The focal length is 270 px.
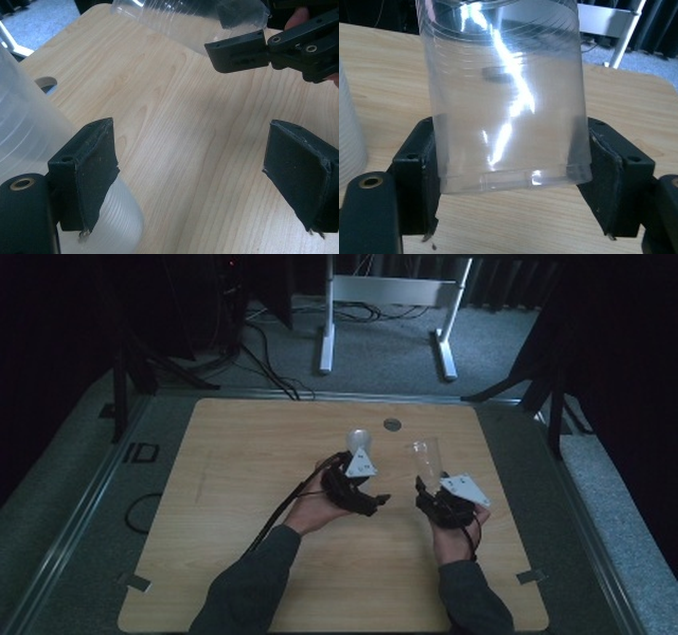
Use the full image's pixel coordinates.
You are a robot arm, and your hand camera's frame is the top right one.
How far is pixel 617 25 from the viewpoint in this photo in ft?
5.095

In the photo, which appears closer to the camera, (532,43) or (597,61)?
(532,43)

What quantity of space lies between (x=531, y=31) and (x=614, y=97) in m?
0.313

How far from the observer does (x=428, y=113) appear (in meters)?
0.284

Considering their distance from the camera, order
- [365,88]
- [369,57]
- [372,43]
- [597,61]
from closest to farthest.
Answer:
[365,88] → [369,57] → [372,43] → [597,61]

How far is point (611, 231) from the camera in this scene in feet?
0.263

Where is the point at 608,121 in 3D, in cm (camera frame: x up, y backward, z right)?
(0.7, -31.9, 11.4)

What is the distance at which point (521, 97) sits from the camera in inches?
3.07

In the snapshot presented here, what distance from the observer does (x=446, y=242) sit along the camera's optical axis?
0.181 metres

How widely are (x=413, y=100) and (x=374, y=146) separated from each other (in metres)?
0.081

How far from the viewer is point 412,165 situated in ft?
0.223

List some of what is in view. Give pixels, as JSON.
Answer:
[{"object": "single clear plastic cup", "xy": [505, 88]}]

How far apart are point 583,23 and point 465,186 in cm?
170.8

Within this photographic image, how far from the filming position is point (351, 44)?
1.265 ft

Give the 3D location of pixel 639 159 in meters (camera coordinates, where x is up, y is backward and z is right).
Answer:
(-0.009, -0.075, 0.035)

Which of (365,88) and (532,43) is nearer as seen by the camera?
(532,43)

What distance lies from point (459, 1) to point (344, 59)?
355 mm

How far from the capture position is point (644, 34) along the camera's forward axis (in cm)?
200.0
